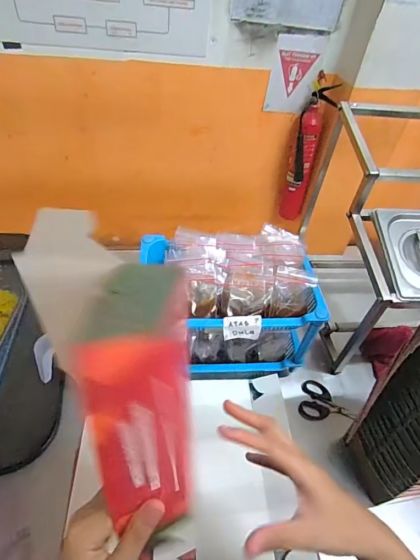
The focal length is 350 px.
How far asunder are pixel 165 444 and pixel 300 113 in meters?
1.556

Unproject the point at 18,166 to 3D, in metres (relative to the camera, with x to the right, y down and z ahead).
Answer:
(-0.902, -0.532, 1.635)

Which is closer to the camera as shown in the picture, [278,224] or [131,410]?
[131,410]

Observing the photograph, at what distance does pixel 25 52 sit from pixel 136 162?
1.977 ft

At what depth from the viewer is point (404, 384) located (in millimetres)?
441

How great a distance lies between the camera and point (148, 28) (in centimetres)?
123.9

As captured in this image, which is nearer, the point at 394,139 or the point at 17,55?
the point at 17,55

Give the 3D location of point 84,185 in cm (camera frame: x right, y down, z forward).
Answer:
(-62.9, -47.5, 173.9)

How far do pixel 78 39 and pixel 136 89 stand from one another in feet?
0.895

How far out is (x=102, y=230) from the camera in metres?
1.884

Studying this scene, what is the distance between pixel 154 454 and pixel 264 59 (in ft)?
4.918

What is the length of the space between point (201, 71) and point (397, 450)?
1465 millimetres

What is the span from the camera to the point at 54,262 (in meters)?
0.321

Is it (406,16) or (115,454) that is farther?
(406,16)

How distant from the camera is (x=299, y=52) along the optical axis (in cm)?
133.5

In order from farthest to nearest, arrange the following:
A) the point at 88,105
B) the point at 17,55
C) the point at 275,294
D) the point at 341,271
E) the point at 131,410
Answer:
the point at 88,105 → the point at 17,55 → the point at 341,271 → the point at 275,294 → the point at 131,410

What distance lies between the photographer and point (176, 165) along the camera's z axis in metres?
1.752

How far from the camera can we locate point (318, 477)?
31.3 centimetres

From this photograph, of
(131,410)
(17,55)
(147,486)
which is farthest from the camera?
(17,55)

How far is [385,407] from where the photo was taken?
477 millimetres

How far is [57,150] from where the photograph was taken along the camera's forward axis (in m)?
1.594

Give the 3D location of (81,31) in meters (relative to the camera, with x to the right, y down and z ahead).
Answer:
(-0.457, -0.883, 1.236)

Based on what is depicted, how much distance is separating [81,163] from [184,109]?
546 millimetres
